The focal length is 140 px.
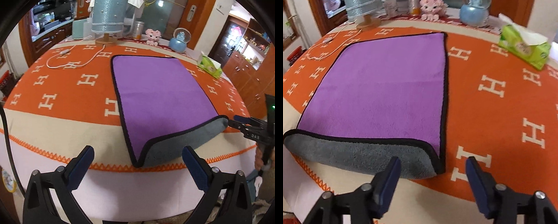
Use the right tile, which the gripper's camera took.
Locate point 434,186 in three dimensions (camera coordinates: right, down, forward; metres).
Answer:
(0.015, 0.085, 0.146)

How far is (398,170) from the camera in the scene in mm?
105

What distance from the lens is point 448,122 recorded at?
0.192 m

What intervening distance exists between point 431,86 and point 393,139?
11.0cm

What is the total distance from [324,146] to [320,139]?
0.017 metres

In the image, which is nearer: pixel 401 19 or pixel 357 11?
pixel 357 11

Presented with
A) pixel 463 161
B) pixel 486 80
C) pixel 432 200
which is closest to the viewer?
pixel 432 200

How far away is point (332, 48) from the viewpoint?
399 millimetres

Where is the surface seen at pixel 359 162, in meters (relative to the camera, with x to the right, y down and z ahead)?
(-0.075, 0.059, 0.151)

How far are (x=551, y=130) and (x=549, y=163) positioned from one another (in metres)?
0.063

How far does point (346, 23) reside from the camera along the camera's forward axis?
1.859ft

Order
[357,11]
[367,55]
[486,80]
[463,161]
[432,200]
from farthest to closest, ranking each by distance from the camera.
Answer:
[357,11] → [367,55] → [486,80] → [463,161] → [432,200]

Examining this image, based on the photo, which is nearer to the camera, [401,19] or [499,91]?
[499,91]

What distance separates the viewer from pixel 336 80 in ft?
0.889

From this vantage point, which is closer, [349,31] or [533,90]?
[533,90]

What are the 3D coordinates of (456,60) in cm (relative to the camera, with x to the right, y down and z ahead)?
(7.2, -10.7, 27.2)

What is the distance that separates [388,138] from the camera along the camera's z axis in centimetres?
16.5

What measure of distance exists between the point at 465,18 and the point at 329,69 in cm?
43.5

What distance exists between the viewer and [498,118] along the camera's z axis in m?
0.188

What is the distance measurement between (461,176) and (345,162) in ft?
0.478

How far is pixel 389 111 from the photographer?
0.682ft

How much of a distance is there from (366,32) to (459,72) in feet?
1.273

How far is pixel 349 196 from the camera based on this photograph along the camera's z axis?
0.068 meters
